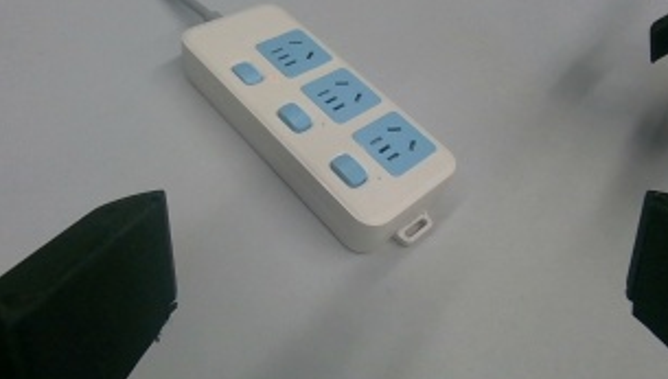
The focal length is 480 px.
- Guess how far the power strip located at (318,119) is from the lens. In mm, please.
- It's about 249 mm away.
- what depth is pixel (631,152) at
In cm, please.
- Around 31.6 cm.
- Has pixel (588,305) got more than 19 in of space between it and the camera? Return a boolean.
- false
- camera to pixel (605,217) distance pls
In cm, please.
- I'd say 27.8 cm.
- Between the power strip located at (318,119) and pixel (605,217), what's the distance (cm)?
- About 18.2 cm.
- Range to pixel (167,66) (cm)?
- Depth: 29.7 cm.
